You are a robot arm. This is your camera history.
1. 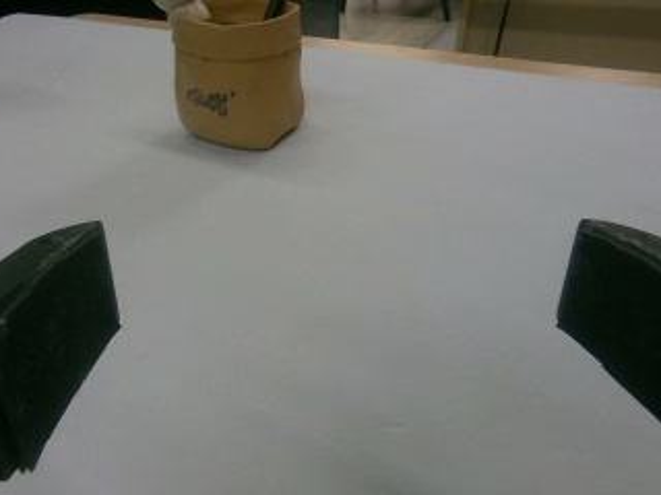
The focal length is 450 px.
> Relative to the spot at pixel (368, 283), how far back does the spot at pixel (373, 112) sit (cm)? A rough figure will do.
14
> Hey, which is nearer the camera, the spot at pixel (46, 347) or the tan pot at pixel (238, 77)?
spot at pixel (46, 347)
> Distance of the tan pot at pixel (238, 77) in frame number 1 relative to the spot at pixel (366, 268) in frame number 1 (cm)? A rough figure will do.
14
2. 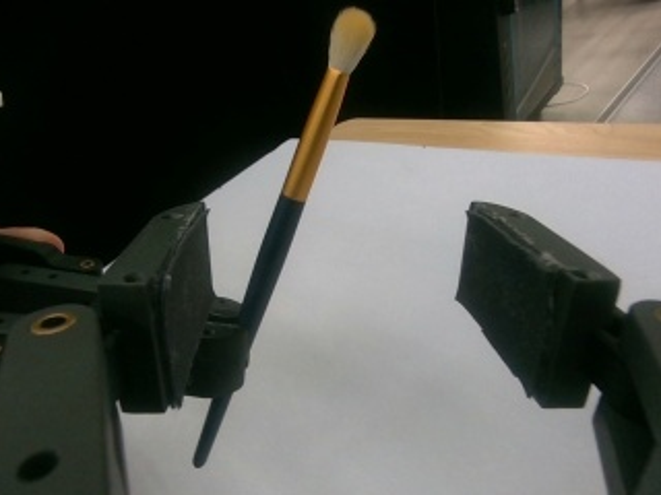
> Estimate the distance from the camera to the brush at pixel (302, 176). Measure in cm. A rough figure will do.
12
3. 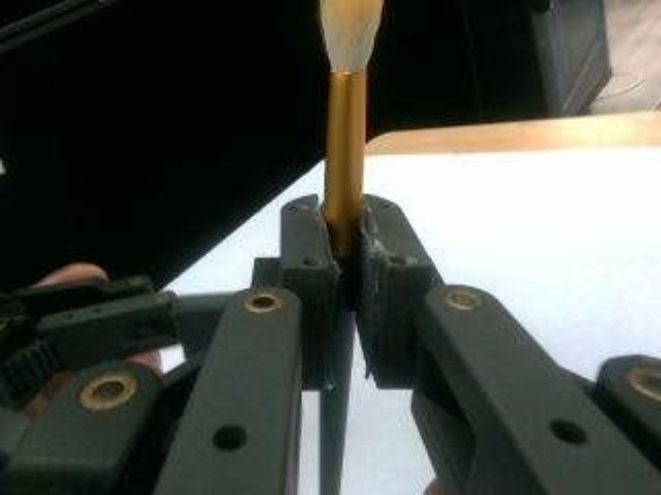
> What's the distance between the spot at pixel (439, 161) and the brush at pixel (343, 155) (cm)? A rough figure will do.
37
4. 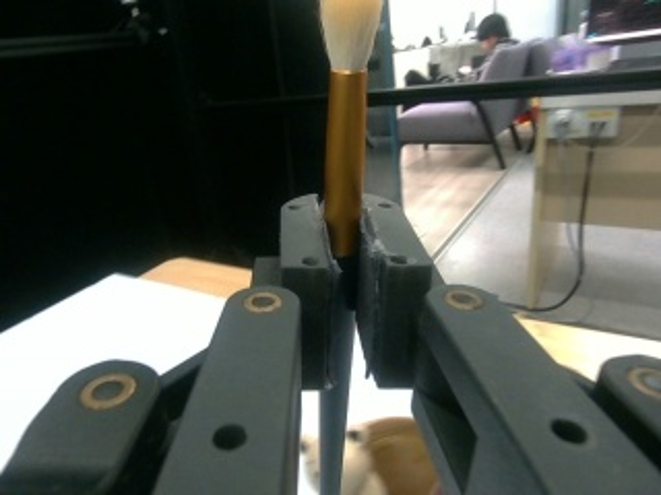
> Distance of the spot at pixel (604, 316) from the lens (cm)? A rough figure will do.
154
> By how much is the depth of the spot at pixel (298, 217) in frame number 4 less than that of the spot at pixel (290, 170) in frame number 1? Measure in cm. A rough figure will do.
16
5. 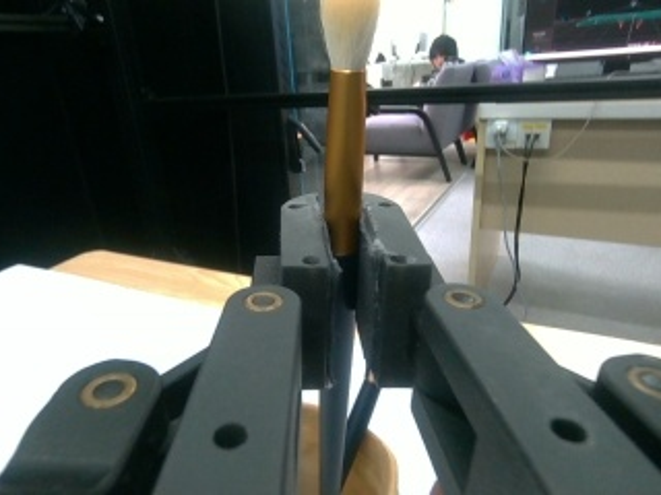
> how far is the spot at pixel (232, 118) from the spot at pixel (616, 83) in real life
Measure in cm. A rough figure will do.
93
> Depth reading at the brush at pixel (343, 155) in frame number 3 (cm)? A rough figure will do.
10
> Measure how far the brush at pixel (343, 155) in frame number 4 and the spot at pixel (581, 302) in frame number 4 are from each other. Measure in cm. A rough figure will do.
178
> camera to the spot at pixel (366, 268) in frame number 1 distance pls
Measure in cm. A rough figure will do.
20
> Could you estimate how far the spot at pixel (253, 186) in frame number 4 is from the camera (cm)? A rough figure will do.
147
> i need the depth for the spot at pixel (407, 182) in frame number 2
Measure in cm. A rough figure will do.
41
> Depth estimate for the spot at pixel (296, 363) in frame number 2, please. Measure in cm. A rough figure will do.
27
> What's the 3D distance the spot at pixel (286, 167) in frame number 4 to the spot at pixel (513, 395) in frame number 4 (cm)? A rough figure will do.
136
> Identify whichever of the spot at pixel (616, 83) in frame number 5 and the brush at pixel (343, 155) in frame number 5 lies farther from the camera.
spot at pixel (616, 83) in frame number 5
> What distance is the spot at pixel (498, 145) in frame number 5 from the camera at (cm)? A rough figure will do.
136
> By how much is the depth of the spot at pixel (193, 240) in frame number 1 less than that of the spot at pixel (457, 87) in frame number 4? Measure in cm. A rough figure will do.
82
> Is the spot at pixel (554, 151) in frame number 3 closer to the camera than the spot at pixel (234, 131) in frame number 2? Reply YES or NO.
YES
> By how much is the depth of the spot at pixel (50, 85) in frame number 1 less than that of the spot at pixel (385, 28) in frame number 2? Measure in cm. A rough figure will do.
91
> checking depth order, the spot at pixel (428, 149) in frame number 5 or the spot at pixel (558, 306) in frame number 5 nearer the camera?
spot at pixel (558, 306) in frame number 5
